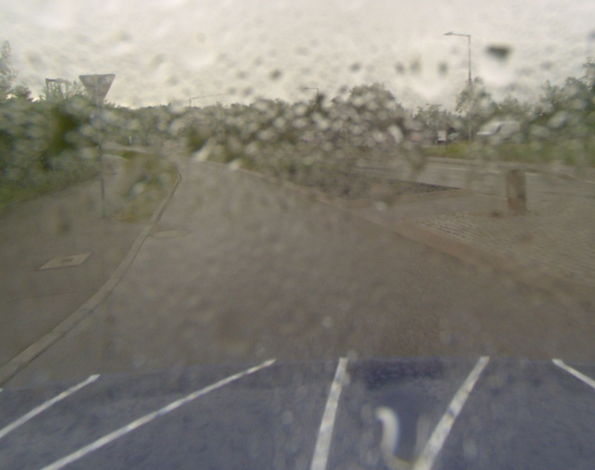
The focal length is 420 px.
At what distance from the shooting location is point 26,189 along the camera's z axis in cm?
1620

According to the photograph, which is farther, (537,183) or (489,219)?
(537,183)

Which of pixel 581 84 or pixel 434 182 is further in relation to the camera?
pixel 581 84

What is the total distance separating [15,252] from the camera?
26.7 feet

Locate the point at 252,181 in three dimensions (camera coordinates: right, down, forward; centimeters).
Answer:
(-196, -258, 1982)

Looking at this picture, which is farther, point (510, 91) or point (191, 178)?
point (510, 91)

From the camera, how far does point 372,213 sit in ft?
32.4

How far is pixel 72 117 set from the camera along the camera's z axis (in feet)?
127

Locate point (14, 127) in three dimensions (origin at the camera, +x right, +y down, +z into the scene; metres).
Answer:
(-12.67, -5.05, 19.98)

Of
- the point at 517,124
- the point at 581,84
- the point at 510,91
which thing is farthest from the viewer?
the point at 581,84

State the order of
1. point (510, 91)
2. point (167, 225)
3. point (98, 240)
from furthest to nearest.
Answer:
point (510, 91) → point (167, 225) → point (98, 240)

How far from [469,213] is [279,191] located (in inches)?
313

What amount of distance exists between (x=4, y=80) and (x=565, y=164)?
1020 inches

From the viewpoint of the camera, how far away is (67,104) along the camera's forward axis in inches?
1474

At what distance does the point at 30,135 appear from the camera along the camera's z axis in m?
23.8

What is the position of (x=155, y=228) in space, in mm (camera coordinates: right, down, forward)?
(-2973, -218, 9555)

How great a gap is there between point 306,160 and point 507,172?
998cm

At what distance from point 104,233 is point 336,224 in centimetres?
472

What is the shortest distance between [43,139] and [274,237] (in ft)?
57.1

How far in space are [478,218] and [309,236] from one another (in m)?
3.17

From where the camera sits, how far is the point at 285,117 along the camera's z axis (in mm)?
75097

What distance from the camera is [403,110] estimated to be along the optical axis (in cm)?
5914

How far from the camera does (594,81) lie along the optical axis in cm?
5040
